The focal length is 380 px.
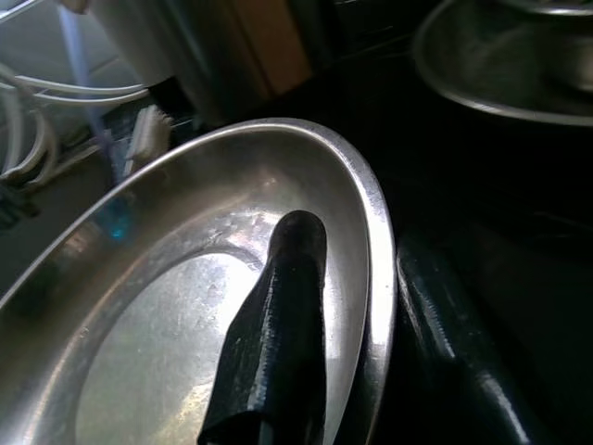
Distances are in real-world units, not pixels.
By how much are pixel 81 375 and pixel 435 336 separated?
0.175m

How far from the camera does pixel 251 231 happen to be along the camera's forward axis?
171 mm

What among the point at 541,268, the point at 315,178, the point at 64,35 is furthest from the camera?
the point at 64,35

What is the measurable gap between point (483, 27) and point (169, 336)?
0.678ft

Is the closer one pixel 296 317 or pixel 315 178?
pixel 296 317

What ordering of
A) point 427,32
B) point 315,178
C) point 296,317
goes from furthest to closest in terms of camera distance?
1. point 427,32
2. point 315,178
3. point 296,317

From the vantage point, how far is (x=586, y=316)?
103mm

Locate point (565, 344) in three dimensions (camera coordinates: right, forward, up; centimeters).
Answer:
(7.3, 10.0, -3.4)

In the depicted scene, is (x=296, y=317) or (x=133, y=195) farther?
(x=133, y=195)

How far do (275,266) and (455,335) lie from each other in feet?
0.117

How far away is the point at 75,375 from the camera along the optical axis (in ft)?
0.571

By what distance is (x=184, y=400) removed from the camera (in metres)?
0.133

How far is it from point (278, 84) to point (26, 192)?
0.789 feet

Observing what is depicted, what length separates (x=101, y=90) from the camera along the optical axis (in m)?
0.383

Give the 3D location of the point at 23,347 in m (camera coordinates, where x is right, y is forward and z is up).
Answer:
(-0.131, 0.177, -0.062)

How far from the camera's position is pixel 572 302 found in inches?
4.19

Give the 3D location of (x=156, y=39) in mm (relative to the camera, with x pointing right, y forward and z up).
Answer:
(-91, 240, 116)

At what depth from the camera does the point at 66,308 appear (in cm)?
19.2

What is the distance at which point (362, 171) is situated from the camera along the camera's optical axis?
110 mm

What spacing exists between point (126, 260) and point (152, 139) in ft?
0.358

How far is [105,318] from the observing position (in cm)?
19.0
